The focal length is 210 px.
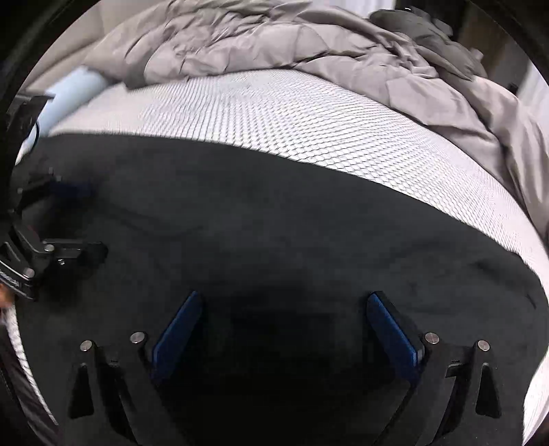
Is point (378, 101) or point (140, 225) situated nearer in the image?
point (140, 225)

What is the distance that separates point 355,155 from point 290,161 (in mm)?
71

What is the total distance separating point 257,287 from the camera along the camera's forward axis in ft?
0.35

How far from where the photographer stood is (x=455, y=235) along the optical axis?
147 mm

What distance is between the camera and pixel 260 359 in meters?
0.09

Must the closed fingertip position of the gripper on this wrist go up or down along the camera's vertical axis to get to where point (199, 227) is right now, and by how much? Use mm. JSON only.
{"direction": "up", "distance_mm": 40}

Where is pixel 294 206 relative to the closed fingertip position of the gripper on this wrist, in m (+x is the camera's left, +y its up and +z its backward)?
(-0.008, 0.055, -0.009)

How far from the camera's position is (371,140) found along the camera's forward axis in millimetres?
216

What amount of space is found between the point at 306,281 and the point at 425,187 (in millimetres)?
175

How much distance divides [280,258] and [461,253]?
163mm

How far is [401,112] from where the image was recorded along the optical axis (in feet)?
1.09

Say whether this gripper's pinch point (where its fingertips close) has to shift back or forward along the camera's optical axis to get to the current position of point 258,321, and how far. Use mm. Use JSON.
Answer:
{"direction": "back", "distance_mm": 32}

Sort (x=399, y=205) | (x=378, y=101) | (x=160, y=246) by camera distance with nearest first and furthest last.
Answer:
1. (x=160, y=246)
2. (x=399, y=205)
3. (x=378, y=101)

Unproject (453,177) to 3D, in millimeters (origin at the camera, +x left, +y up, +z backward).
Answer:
(-242, 79, -213)

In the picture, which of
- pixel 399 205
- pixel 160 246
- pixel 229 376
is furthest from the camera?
pixel 399 205

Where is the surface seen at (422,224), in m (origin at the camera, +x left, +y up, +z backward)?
(-0.120, 0.007, -0.148)

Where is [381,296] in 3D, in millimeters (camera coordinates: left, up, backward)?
(-51, -32, -95)

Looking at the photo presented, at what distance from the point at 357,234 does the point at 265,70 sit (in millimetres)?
464

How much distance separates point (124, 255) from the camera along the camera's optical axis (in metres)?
0.11

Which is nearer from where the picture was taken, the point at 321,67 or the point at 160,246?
the point at 160,246

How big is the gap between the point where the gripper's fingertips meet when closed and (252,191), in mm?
70

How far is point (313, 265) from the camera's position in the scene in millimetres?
117

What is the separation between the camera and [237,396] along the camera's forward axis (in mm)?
73

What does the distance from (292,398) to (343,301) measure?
0.06 metres

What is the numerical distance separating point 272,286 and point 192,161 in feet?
0.42

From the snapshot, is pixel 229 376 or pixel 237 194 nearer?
pixel 229 376

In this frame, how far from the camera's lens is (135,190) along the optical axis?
0.14 meters
